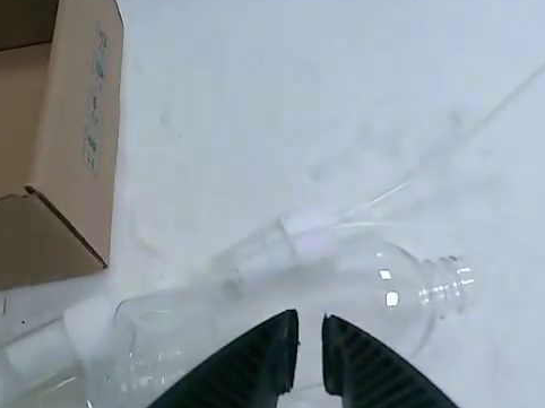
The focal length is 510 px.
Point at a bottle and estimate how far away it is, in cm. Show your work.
Pixel: (361, 278)
Edges: (89, 379), (464, 263)
Span in pixels = √((464 - 89)² + (379 - 263)²) = 393 px
Physical span ≈ 14.9 cm
Depth = focal length × physical span / span in pixels = 510 × 14.9 / 393 = 19.3 cm
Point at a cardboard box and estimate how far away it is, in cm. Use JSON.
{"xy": [40, 45], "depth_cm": 28.3}
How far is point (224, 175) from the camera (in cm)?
23.3
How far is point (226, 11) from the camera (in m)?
0.292
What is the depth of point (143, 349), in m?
0.190
